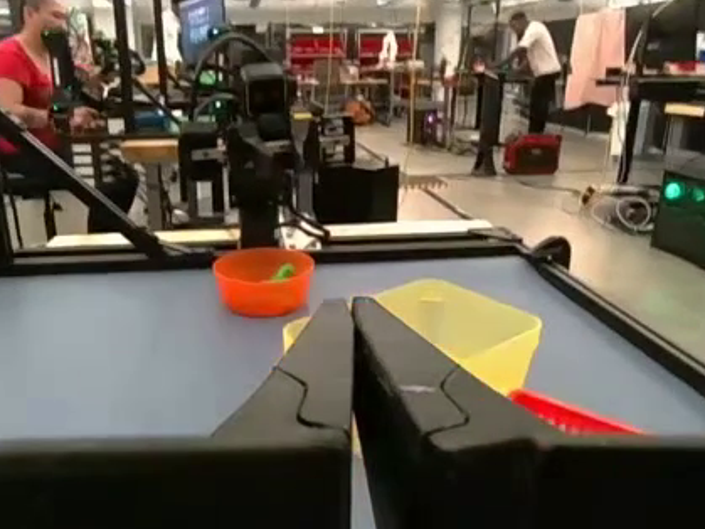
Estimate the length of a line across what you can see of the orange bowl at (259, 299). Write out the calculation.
Real size ~ 10.2 cm
Edge pixels: (217, 282), (310, 282)
Size in pixels = 310 - 217 = 93 px
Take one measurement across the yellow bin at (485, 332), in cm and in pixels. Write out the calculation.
Real size ~ 13.9 cm
Edge pixels: (376, 295), (531, 360)
Size in pixels = sqrt((531 - 376)**2 + (360 - 295)**2) = 168 px
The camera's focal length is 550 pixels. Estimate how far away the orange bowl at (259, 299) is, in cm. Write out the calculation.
Distance = focal length * real size / size in pixels = 550 * 10.2 / 93 = 60.3 cm
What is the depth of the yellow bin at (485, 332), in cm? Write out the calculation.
Distance = focal length * real size / size in pixels = 550 * 13.9 / 168 = 45.5 cm
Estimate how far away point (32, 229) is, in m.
2.845
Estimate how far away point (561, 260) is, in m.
0.737
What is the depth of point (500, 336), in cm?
47.2
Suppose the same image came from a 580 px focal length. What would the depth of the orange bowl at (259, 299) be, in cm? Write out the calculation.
Distance = focal length * real size / size in pixels = 580 * 10.2 / 93 = 63.6 cm
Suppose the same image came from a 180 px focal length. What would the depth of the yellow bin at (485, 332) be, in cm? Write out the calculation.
Distance = focal length * real size / size in pixels = 180 * 13.9 / 168 = 14.9 cm
